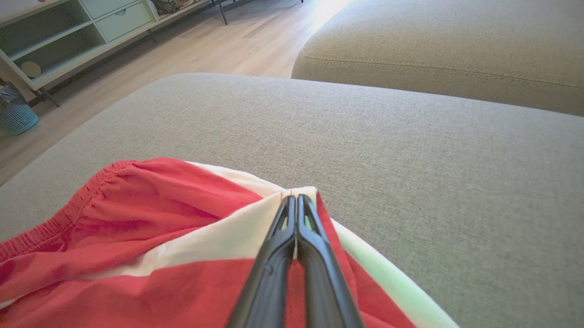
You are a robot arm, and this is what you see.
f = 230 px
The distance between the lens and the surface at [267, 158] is 0.207 m.
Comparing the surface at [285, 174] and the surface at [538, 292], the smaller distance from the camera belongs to the surface at [538, 292].
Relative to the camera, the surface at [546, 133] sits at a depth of 0.180 m.
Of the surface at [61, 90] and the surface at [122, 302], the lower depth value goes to the surface at [122, 302].
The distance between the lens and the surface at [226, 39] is 1.675 m.
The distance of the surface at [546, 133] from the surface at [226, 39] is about 1.878 m.
